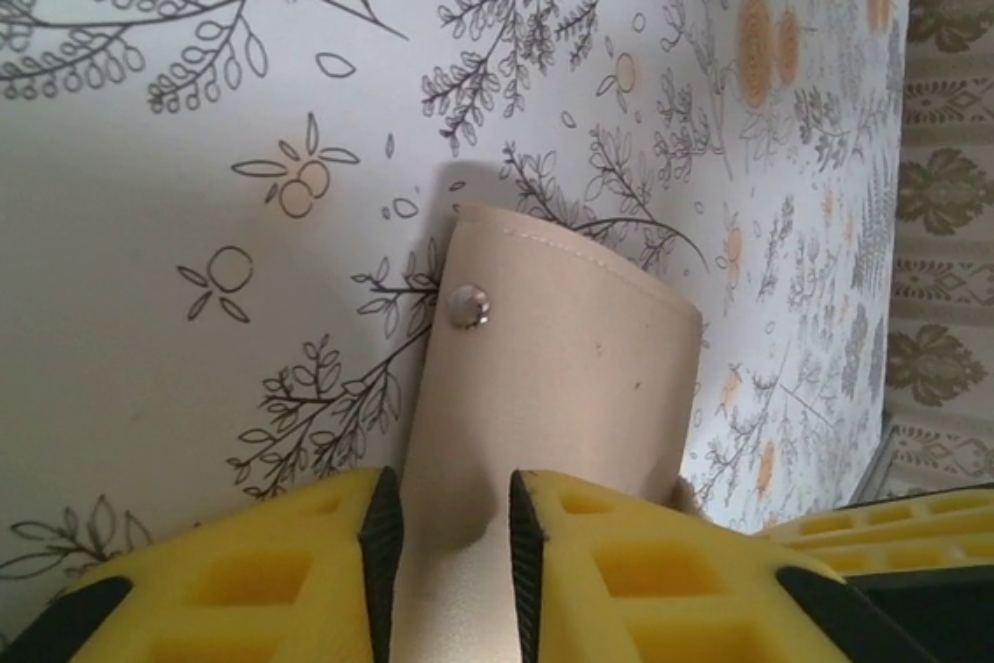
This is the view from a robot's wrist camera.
* **gripper tip distance to the small metal snap:** 27 mm
